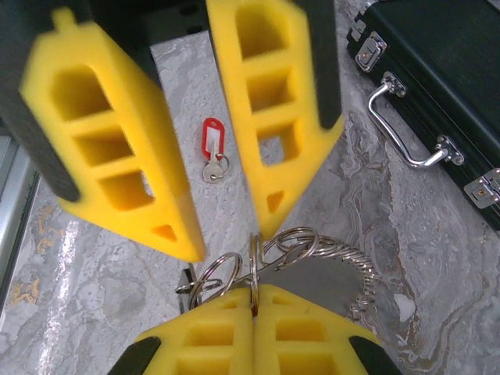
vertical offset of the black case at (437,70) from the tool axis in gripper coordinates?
You'd move 0.049 m up.
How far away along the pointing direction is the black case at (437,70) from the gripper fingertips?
0.260 m in the pointing direction.
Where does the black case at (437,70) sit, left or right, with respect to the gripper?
For the black case at (437,70), it's right.
